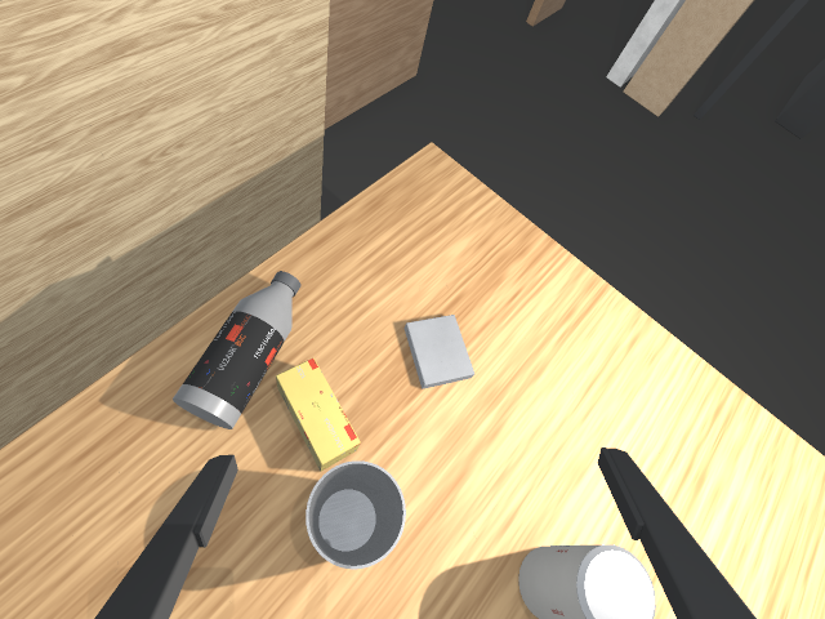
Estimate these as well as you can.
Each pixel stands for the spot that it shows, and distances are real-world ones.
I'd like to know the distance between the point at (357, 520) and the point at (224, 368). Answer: 19.4 cm
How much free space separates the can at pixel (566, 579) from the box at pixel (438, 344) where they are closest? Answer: 18.6 cm
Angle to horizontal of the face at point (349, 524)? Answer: 0°
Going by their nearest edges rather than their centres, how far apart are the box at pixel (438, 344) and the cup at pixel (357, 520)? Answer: 12.1 cm
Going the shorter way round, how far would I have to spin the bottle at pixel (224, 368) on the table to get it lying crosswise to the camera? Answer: 68°
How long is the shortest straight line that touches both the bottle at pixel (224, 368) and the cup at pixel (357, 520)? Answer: 10.3 cm
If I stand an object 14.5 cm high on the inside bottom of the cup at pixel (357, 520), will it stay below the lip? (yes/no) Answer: no
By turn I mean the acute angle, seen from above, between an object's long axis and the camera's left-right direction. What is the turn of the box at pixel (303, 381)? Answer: 58°
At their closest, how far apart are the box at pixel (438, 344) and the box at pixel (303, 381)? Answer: 9.7 cm
